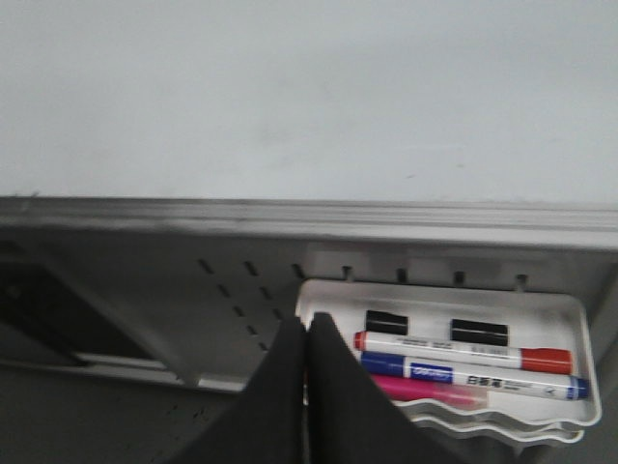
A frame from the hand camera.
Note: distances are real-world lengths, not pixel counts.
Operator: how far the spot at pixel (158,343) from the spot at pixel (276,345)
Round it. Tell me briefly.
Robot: They're about 50 cm apart.
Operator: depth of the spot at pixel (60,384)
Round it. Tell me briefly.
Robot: I'd say 116 cm.
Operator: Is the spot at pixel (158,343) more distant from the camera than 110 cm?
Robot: Nope.
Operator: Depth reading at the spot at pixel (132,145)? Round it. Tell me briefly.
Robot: It's 25 cm away.
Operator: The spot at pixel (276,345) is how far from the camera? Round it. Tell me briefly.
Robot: Roughly 10 cm.
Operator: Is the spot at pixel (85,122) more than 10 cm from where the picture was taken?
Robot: Yep.
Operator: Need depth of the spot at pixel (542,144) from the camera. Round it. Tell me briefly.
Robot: I'd say 20 cm.
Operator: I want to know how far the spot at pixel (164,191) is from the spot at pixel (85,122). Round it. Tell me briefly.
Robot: ~6 cm
